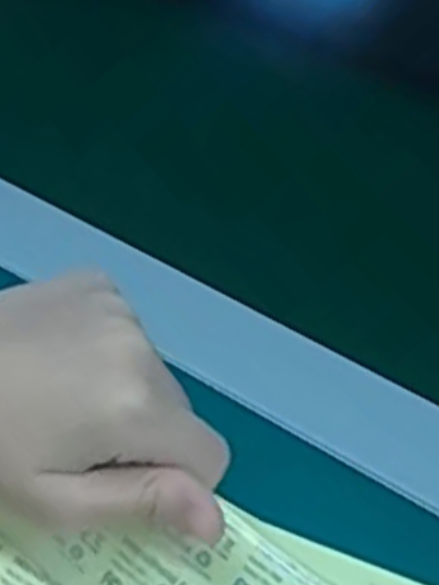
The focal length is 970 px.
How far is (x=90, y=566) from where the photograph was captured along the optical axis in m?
0.31

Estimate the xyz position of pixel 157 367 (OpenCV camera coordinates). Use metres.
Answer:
(-0.019, 0.022, 0.288)

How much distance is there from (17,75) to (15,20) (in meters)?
0.05

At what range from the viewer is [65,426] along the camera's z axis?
10.82 inches

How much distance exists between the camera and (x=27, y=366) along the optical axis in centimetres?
28.0

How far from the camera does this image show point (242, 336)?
0.39 metres

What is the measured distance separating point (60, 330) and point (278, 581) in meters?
0.10

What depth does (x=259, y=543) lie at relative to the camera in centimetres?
29.6

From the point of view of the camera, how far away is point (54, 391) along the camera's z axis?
0.28 meters

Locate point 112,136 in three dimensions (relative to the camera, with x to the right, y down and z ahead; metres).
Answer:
(-0.096, -0.140, 0.858)

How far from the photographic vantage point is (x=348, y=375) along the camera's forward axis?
0.39 m

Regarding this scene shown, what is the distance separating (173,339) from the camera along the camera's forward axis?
37.6 cm

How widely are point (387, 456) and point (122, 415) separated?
0.13 metres

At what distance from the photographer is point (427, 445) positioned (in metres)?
0.37

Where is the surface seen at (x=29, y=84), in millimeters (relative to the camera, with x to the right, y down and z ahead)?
(-162, -177, 808)
